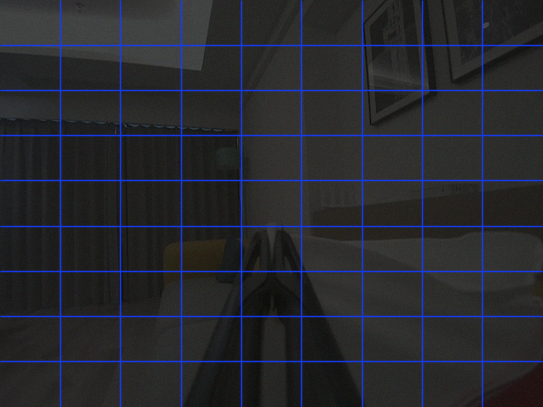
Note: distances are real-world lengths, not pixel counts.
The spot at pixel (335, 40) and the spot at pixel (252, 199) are 5.6 feet apart.
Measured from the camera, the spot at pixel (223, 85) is 10.4 feet away.
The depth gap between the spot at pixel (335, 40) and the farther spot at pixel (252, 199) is 3.7 feet.
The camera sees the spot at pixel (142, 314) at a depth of 8.4 feet.
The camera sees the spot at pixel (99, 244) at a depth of 10.0 feet.
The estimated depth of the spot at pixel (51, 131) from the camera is 9.9 feet.
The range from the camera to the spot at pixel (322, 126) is 6.2 feet.
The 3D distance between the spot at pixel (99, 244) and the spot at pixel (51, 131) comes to 4.5 feet.
